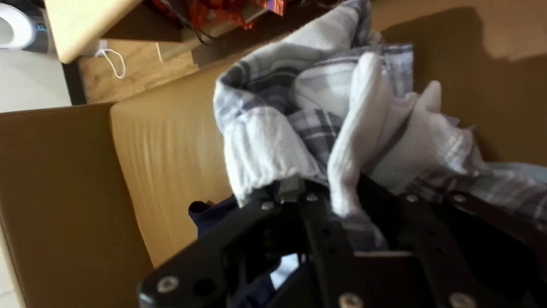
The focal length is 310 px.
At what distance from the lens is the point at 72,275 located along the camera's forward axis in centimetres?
68.3

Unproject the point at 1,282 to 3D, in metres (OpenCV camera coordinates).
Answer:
(-1.387, 0.649, 1.590)

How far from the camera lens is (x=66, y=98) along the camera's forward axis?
199.7cm

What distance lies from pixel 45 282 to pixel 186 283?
76.5 cm

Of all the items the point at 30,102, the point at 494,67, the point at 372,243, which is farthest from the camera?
the point at 30,102

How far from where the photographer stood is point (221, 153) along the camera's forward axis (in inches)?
18.05

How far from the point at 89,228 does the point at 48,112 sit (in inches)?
10.59

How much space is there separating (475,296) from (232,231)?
2.69 inches

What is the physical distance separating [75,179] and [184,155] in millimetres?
347

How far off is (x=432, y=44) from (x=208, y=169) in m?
0.341

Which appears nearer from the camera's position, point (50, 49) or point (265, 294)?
point (265, 294)

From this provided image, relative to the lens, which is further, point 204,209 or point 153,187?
point 153,187

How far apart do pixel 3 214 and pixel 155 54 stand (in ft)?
3.227

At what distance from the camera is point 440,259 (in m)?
0.085

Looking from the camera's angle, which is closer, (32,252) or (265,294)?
(265,294)

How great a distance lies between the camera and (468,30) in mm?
237

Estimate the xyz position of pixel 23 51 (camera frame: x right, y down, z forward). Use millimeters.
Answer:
(-1213, -500, 1511)

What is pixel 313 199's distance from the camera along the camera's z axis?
0.126 meters

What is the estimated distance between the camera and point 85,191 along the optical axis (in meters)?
0.705

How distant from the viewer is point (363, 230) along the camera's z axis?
0.388 ft

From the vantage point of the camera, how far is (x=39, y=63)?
1.922 m

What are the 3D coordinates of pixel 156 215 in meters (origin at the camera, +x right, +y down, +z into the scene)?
(-0.238, 0.120, 0.624)

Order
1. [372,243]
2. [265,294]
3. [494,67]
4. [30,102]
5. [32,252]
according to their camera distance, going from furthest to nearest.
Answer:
[30,102]
[32,252]
[265,294]
[494,67]
[372,243]
